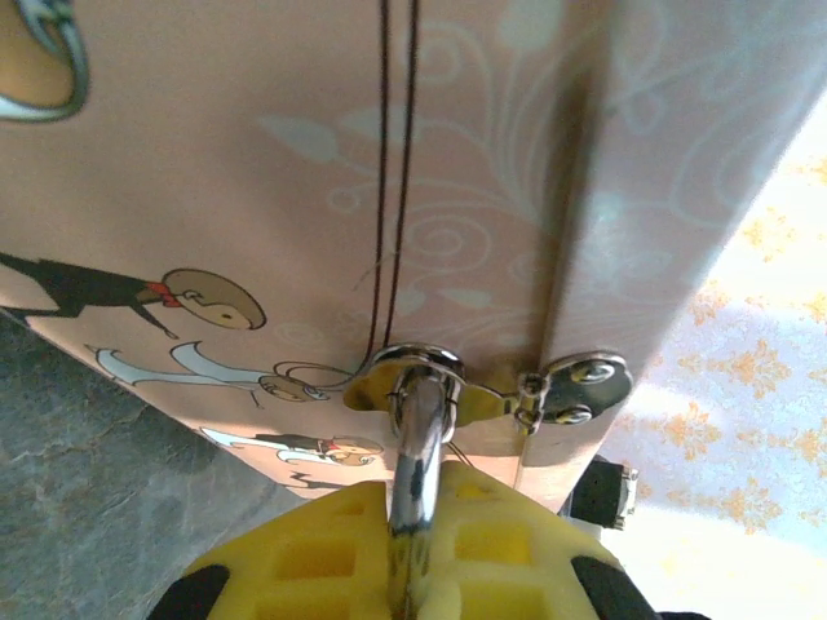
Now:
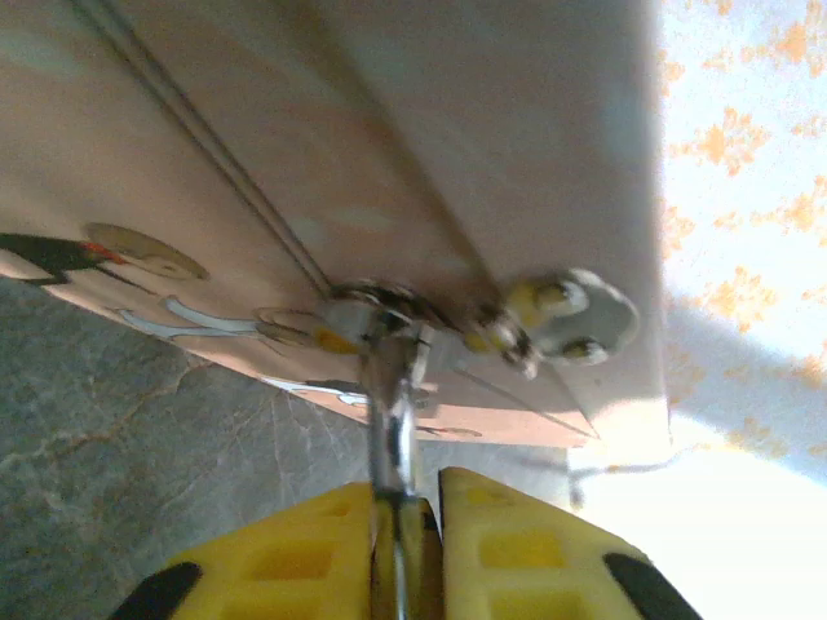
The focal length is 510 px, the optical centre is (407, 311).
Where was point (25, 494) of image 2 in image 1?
[24, 484]
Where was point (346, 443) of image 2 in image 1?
[239, 486]
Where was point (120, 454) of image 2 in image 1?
[89, 464]
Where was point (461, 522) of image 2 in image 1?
on the gripper
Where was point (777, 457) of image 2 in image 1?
hidden
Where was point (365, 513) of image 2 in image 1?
on the gripper
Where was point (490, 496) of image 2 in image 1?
on the gripper
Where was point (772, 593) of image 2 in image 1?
out of view
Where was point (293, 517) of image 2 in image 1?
on the gripper
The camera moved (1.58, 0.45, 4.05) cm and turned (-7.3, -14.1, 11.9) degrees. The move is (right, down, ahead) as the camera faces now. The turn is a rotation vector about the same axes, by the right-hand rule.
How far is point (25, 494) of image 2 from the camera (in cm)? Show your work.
Same point in image 1: (24, 484)
Lens distortion: small
Corrected for the turn = (24, 484) rotated by (7.3, 14.1, -11.9) degrees = (231, 449)
Parallax in x = 231 − 25 = 206 px
Pixels from centre = 231 − 407 = -176 px
Depth = (focal length × move right − pixels from centre × move ahead) / parallax = (510 × 1.58 − (-176) × 4.05) / 206 = (805.8 − (-712.8)) / 206 = 1518.6 / 206 = 7.4 cm
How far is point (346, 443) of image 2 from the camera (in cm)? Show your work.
Same point in image 1: (239, 486)
Lens distortion: small
Corrected for the turn = (239, 486) rotated by (7.3, 14.1, -11.9) degrees = (403, 427)
Parallax in x = 403 − 346 = 57 px
Pixels from centre = 403 − 407 = -4 px
Depth = (focal length × move right − pixels from centre × move ahead) / parallax = (510 × 1.58 − (-4) × 4.05) / 57 = (805.8 − (-16.2)) / 57 = 822 / 57 = 14.4 cm
